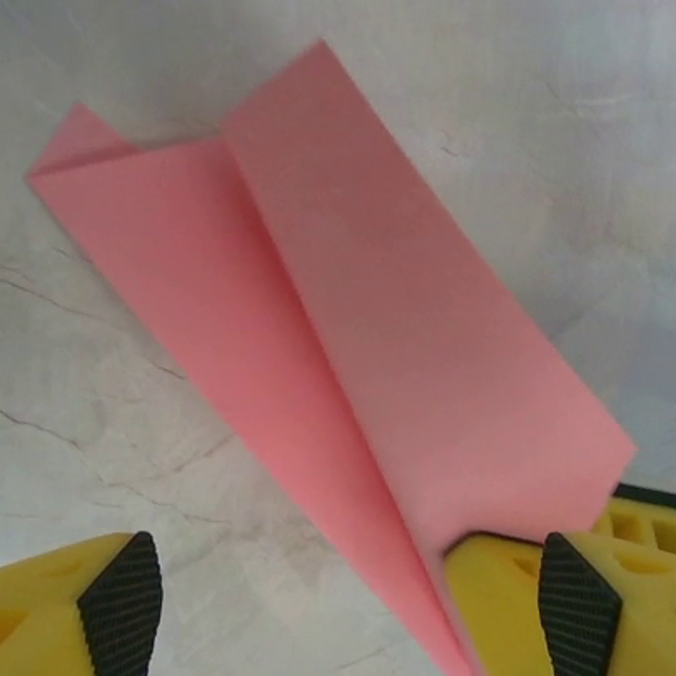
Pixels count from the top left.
How far must I push the gripper forward so the fingertips line up with the pink sheet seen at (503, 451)?
Answer:
0.046m
Can you confirm the pink sheet lies to the right of the end effector? Return a boolean.
Answer:
True
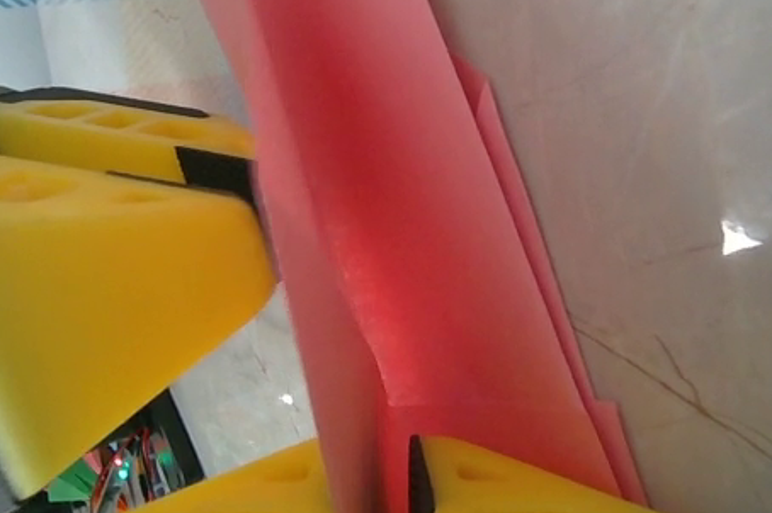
How far must I push the gripper forward so the fingertips line up with the paper seen at (427, 335)?
Answer:
0.012m
